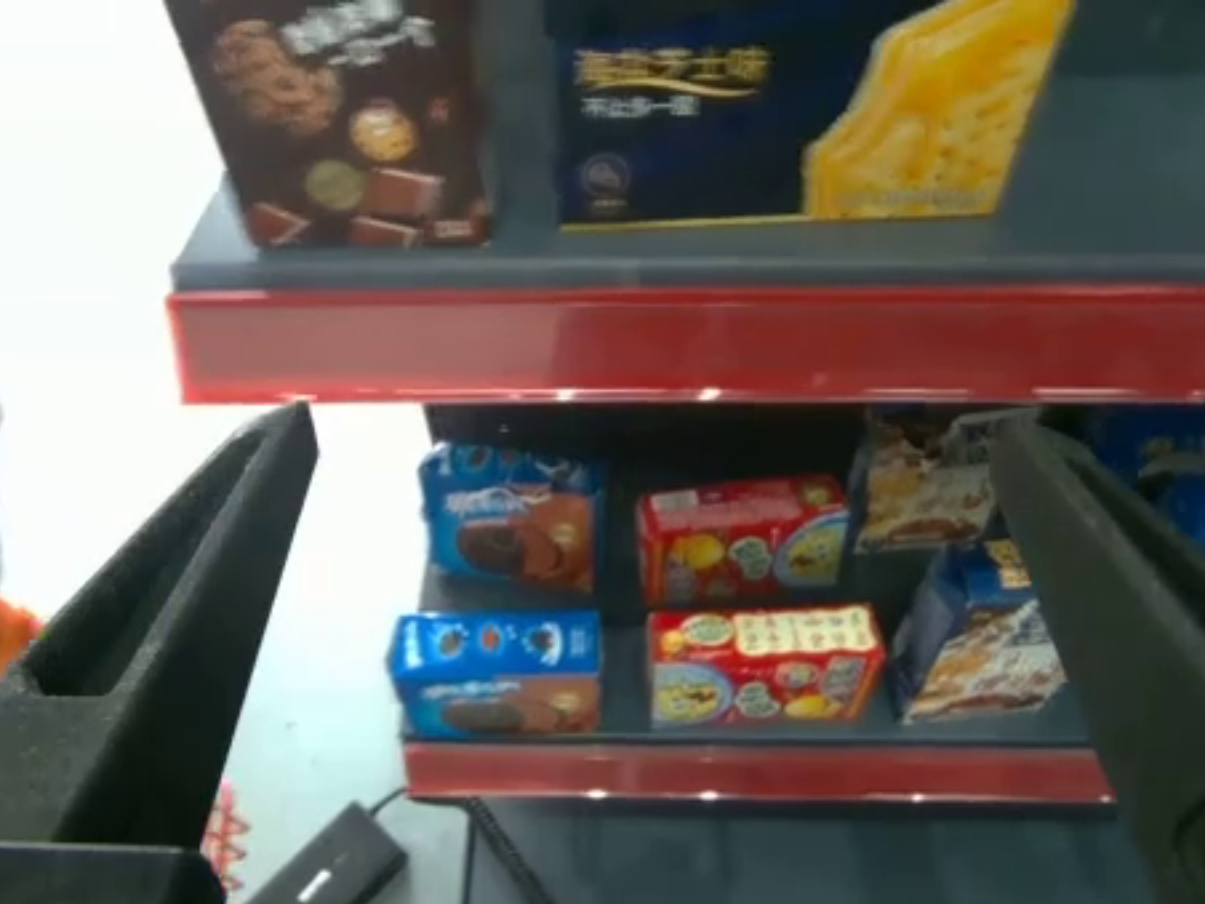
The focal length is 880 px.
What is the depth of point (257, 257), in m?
0.280
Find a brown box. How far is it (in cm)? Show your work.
Location: (337, 84)
Opposite edges: (211, 124), (481, 124)
Apparent size = 481 − 211 = 270 px
Physical size ≈ 8.0 cm
Depth = focal length × physical size ÷ apparent size = 880 × 8.0 ÷ 270 = 26.1 cm
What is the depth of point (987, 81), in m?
0.259
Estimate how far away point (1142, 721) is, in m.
0.093
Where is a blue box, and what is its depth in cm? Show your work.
Location: (497, 670)
Opposite edges: (393, 676), (598, 673)
Apparent size = √((598 − 393)² + (676 − 673)²) = 205 px
Physical size ≈ 12.3 cm
Depth = focal length × physical size ÷ apparent size = 880 × 12.3 ÷ 205 = 52.8 cm
